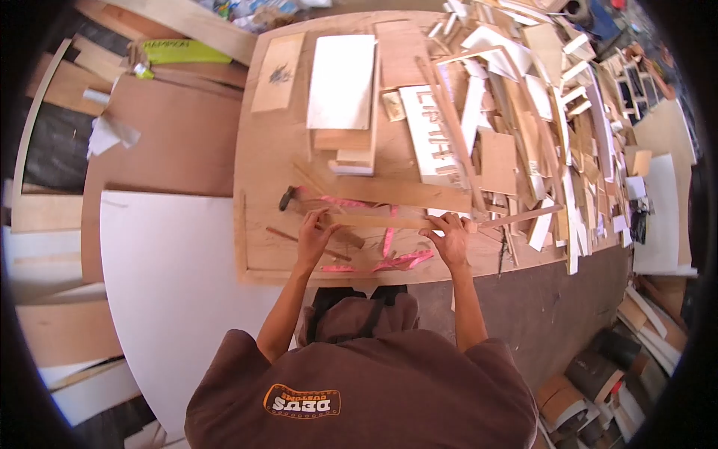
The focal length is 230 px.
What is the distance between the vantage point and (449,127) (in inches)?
26.48

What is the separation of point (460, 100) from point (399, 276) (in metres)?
0.660

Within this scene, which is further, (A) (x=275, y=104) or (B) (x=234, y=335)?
(A) (x=275, y=104)

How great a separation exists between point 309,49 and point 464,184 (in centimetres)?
81.2

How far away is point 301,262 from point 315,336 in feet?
0.605

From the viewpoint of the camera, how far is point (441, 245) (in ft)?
1.709

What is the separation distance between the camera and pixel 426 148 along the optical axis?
0.689 m

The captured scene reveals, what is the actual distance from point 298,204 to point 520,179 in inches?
29.33

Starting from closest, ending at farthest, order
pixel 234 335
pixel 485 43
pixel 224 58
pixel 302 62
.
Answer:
pixel 234 335 → pixel 485 43 → pixel 302 62 → pixel 224 58

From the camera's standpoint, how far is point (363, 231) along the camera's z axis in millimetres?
722

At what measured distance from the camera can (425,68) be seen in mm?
681

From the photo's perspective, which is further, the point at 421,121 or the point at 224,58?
the point at 224,58

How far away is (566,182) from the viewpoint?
1.928ft

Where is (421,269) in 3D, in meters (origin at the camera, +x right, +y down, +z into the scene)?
(0.204, 0.165, 0.686)

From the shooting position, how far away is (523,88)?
557 mm

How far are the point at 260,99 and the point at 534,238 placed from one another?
1128 mm

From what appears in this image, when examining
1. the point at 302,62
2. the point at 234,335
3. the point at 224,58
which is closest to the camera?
the point at 234,335

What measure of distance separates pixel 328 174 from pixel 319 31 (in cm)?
70.1

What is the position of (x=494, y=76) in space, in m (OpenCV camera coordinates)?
(0.541, -0.550, 0.657)

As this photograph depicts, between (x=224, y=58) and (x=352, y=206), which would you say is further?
(x=224, y=58)

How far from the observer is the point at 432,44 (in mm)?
737

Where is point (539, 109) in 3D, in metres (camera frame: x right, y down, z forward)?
(0.623, -0.361, 0.529)

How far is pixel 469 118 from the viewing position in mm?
665
